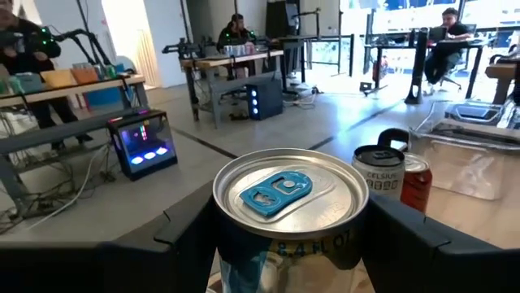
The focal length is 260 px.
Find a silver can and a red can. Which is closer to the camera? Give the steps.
Silver can: at (291, 192), depth ≈ 8.9 cm
Red can: at (414, 194), depth ≈ 33.2 cm
Compare the depths: 8.9 < 33.2
Closer: silver can
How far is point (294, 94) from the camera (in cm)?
436.7
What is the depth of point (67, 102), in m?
2.465
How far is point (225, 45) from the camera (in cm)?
333.6
